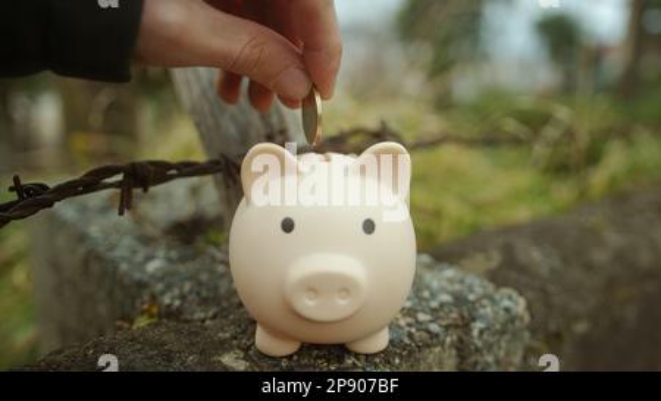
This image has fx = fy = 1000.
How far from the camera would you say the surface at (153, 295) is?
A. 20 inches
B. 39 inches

A

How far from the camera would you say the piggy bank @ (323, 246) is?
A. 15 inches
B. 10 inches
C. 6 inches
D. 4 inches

A

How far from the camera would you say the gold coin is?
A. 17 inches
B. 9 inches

A

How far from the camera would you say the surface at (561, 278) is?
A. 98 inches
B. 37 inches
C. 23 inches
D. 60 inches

C

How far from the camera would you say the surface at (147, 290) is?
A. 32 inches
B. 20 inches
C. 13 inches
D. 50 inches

B

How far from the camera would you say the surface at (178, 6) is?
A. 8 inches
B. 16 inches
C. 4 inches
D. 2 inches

B

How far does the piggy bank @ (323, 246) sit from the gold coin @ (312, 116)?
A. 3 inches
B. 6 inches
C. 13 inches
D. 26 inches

A

